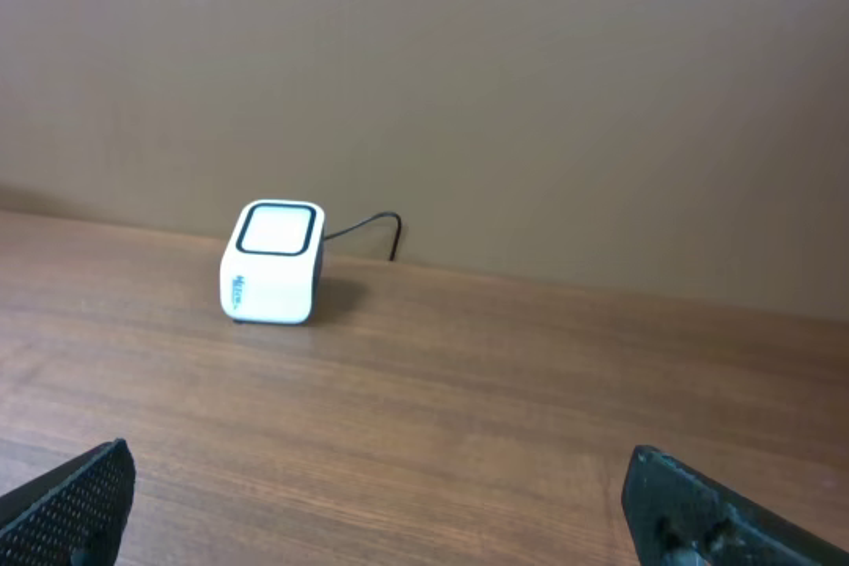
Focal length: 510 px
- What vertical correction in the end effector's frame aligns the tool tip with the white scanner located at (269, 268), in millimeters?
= 117 down
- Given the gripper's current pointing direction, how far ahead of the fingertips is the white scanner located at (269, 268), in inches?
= 14.6
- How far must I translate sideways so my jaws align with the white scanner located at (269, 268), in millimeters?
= 106 left
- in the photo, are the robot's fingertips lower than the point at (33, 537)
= no
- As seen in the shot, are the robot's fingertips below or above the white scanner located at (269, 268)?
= below
